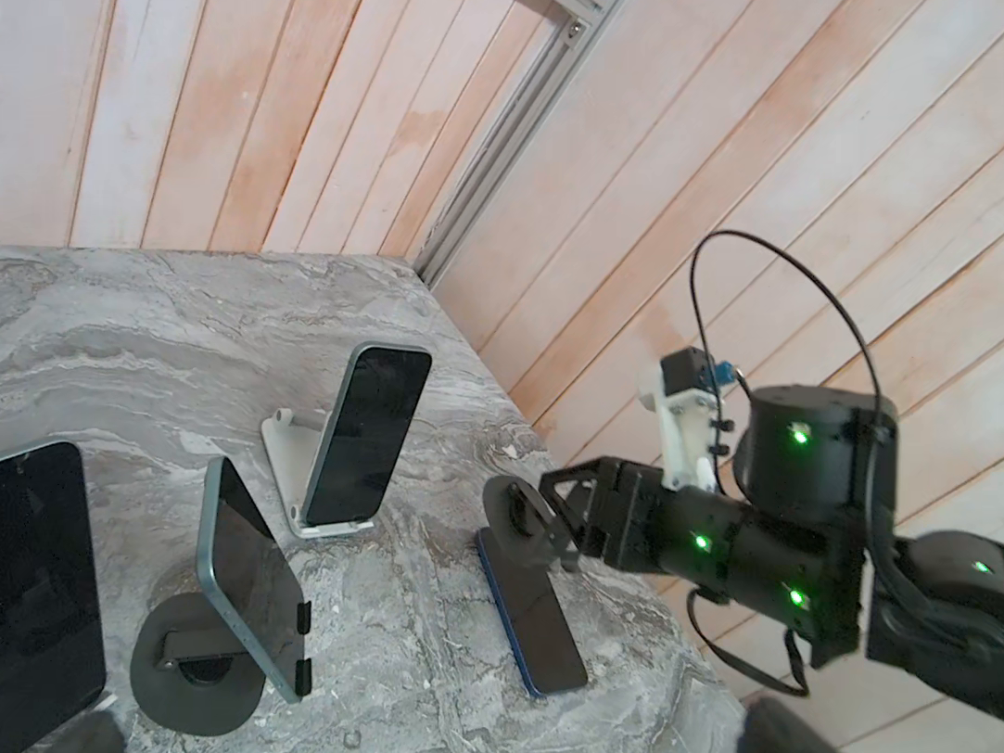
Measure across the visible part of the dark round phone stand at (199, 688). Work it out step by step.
Actual size ≈ 8.3 cm
Edges: (147, 619), (232, 731)
Size in pixels = √((232 − 147)² + (731 − 619)²) = 141 px
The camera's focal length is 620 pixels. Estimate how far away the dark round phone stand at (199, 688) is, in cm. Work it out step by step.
Distance = focal length × actual size ÷ size in pixels = 620 × 8.3 ÷ 141 = 36.5 cm
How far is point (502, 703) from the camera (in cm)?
49.5
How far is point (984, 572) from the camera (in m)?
0.30
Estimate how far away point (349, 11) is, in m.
0.57
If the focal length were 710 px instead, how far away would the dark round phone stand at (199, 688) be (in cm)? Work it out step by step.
Distance = focal length × actual size ÷ size in pixels = 710 × 8.3 ÷ 141 = 41.8 cm
